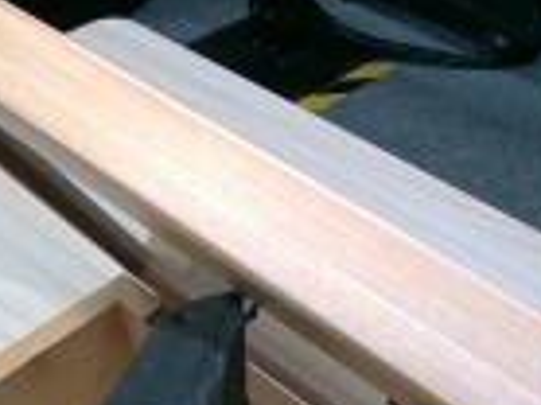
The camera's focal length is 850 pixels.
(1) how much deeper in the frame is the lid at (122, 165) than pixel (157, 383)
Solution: Around 3.3 cm.
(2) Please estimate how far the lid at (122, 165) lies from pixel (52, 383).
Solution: Around 25.3 cm.
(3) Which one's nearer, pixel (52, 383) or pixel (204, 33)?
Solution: Pixel (52, 383).
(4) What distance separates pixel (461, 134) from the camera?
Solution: Around 155.2 cm.
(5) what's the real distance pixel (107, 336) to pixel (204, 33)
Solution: Around 144.8 cm.
